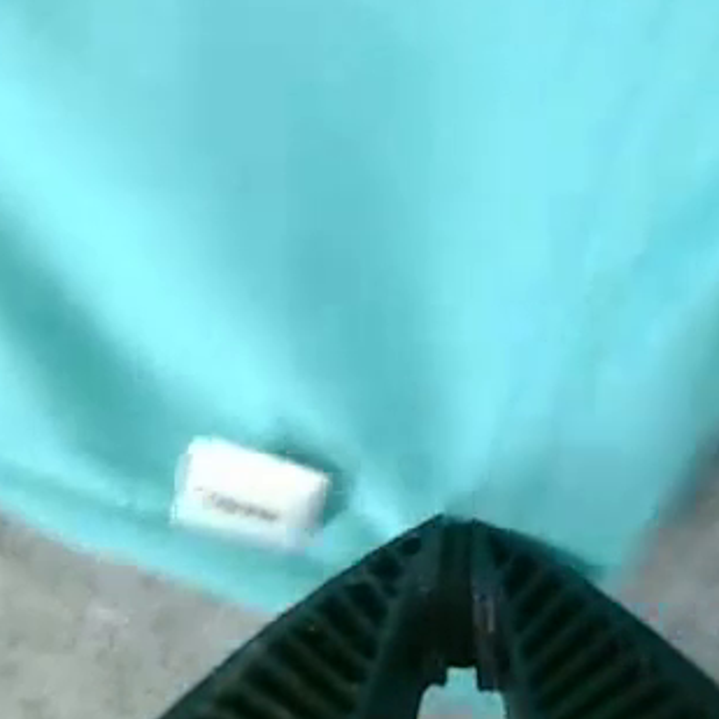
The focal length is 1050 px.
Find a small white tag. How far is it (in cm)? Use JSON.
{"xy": [247, 489], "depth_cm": 16.2}
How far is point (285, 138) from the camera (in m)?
0.127
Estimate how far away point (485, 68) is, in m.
0.117
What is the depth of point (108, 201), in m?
0.138
